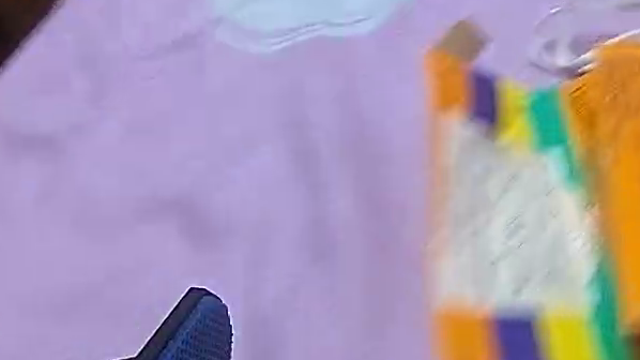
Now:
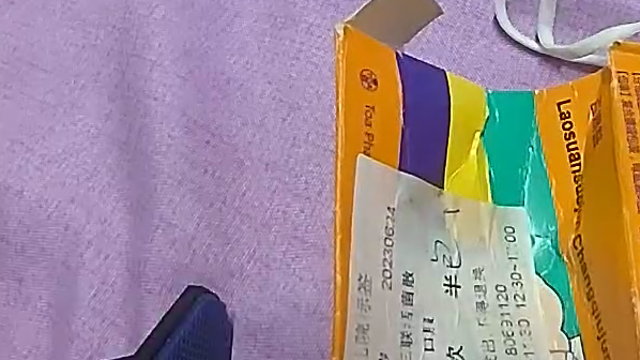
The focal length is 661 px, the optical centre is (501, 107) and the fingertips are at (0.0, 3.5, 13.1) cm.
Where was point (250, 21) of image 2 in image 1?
[377, 83]
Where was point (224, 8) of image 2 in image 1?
[358, 78]
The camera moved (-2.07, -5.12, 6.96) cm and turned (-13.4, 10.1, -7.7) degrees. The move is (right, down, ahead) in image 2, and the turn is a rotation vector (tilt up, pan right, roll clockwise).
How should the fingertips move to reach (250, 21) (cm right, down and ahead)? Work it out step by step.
Same point in image 1: (377, 83)
Lens distortion: large, but it has little effect on this depth
With the camera's turn undone = (377, 83) rotated by (13.4, -10.1, 7.7) degrees = (259, -108)
Parallax in y = -108 − 21 = -129 px
Pixels from centre = -108 − 107 = -215 px
Depth = (focal length × move down − pixels from centre × move ahead) ÷ parallax = (661 × (-5.12) − (-215) × 6.96) ÷ (-129) = (-3384.32 − (-1496.4)) ÷ (-129) = -1887.92 ÷ (-129) = 14.6 cm
Right of the camera ≈ -5.9 cm
Down from the camera ≈ -2.0 cm
Offset = (right, down, depth) − fingertips = (-5.9, -2.0, 14.6) − (0.0, 3.5, 13.1) = (-5.9, -5.5, 1.5) cm
Would closing now pinch that exact spot? no
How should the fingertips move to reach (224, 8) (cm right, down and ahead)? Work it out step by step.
Same point in image 1: (358, 78)
Lens distortion: large, but it has little effect on this depth
With the camera's turn undone = (358, 78) rotated by (13.4, -10.1, 7.7) degrees = (237, -117)
Parallax in y = -117 − 8 = -125 px
Pixels from centre = -117 − 107 = -224 px
Depth = (focal length × move down − pixels from centre × move ahead) ÷ parallax = (661 × (-5.12) − (-224) × 6.96) ÷ (-125) = (-3384.32 − (-1559.04)) ÷ (-125) = -1825.28 ÷ (-125) = 14.6 cm
Right of the camera ≈ -6.6 cm
Down from the camera ≈ -2.4 cm
Offset = (right, down, depth) − fingertips = (-6.6, -2.4, 14.6) − (0.0, 3.5, 13.1) = (-6.6, -5.9, 1.5) cm
Would closing now pinch that exact spot? no
